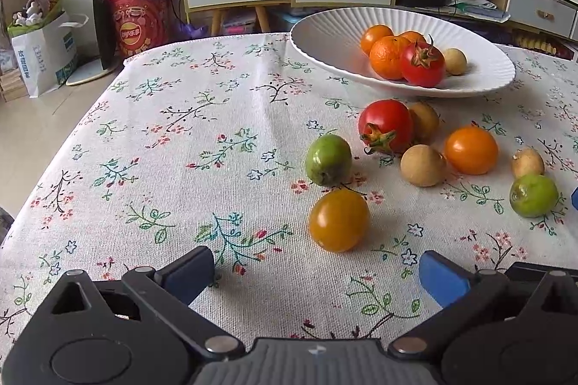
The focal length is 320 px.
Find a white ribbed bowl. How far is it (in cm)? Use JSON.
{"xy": [327, 42], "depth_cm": 29.2}
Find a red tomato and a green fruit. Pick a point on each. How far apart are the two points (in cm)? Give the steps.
Red tomato: pixel (385, 126), depth ≈ 19.6 cm
Green fruit: pixel (329, 160), depth ≈ 17.7 cm
Gap across the image ≈ 4.2 cm
Depth gap = 19.6 - 17.7 = 1.9 cm
Total distance = √(gap across the image² + depth gap²) = √(4.2² + 1.9²) = 4.6 cm
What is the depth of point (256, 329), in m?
0.126
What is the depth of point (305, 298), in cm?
13.8
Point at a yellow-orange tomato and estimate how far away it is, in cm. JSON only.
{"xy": [337, 221], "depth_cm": 14.5}
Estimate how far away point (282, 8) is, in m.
1.114
